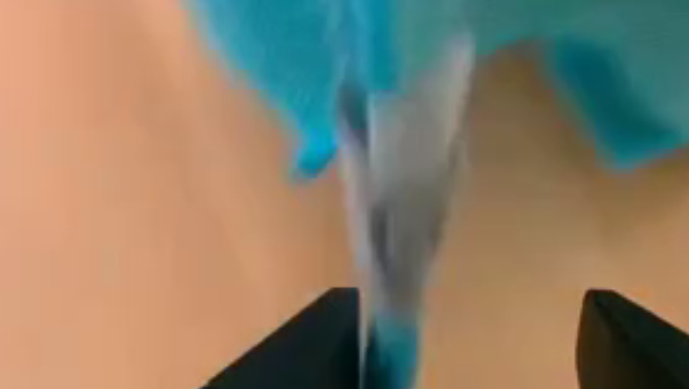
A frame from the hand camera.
1. What's the distance to point (x=135, y=147) from the camera position? Answer in centimeters. Just the number.
22.7
2. Tell me if point (x=112, y=268) is beyond 9cm from the camera.
Yes.
3. Taking depth into account, what's the distance between point (x=112, y=268) and point (x=1, y=105)? Answer in centimeters. Just the number.
5.8
4. i need the depth for point (x=268, y=216)
Answer in centimeters. Just the number.
22.1
5. Give me the range from the camera to point (x=167, y=387). Answer in centimeters. Just the number.
20.7
